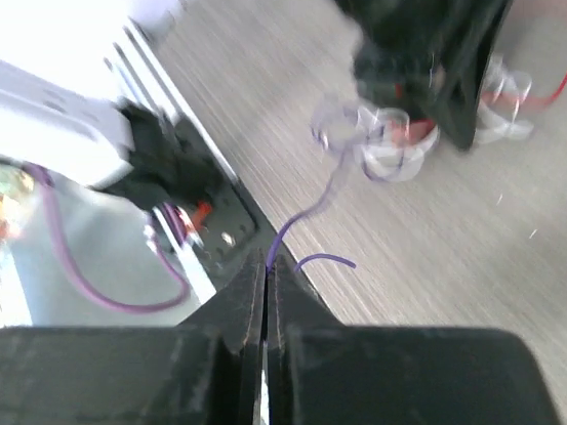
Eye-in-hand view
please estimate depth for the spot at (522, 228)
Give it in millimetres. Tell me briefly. I'd say 302 millimeters.
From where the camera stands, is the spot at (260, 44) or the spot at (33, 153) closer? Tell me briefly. Looks like the spot at (33, 153).
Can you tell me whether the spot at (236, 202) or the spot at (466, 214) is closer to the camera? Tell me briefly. The nearer one is the spot at (466, 214).
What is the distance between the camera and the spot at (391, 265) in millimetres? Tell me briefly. 351 millimeters, roughly.
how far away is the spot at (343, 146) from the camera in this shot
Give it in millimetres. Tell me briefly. Approximately 387 millimeters.
